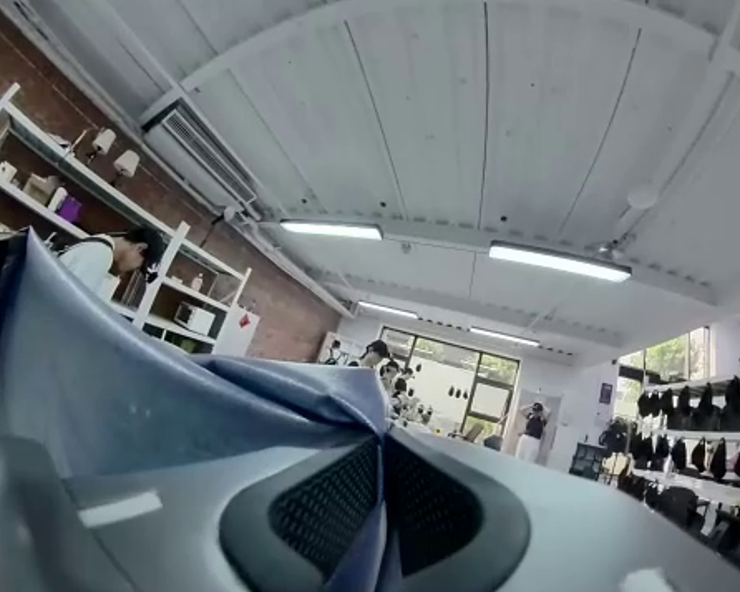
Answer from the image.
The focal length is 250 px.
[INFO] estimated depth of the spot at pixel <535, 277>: 266 centimetres.
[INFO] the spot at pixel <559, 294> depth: 274 centimetres.
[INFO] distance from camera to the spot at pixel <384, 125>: 161 centimetres.
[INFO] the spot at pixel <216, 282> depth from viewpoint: 329 centimetres.
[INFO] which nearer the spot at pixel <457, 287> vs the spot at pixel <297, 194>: The spot at pixel <297, 194>.
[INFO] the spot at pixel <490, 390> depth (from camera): 485 centimetres.
